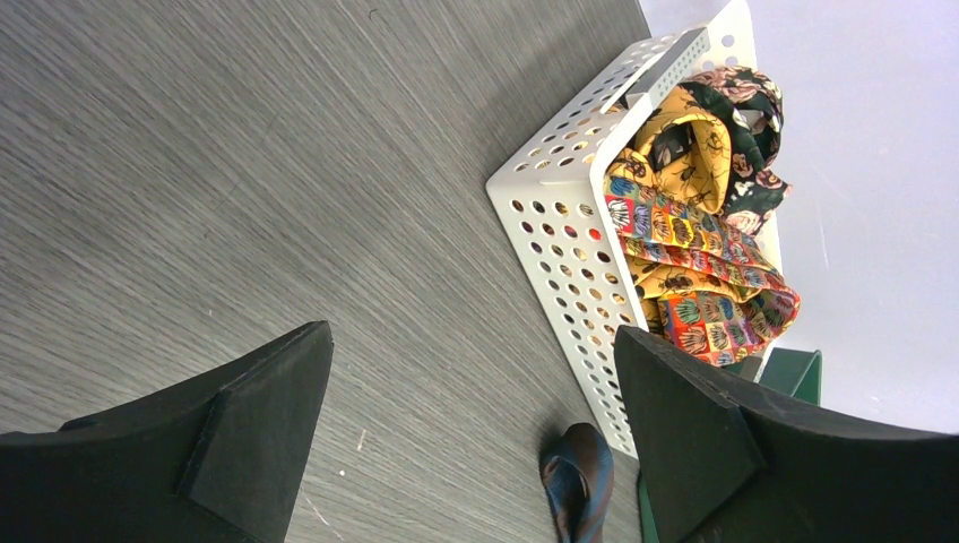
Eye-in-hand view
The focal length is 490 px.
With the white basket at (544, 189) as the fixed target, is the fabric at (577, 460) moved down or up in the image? Up.
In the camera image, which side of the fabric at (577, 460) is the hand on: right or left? Left.
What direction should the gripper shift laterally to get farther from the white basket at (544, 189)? Left.
